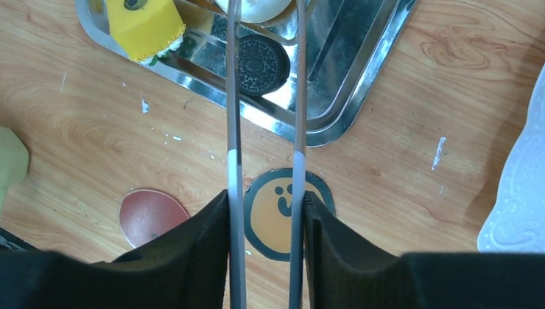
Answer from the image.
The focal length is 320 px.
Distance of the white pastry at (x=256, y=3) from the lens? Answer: The distance between the lens and the white pastry at (x=256, y=3) is 21.5 cm.
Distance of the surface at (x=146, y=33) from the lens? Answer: The distance between the lens and the surface at (x=146, y=33) is 23.0 cm.
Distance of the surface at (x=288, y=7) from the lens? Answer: The distance between the lens and the surface at (x=288, y=7) is 23.7 cm.
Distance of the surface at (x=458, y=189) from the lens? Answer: The distance between the lens and the surface at (x=458, y=189) is 23.4 cm.
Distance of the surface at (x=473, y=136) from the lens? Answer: The distance between the lens and the surface at (x=473, y=136) is 22.3 cm.
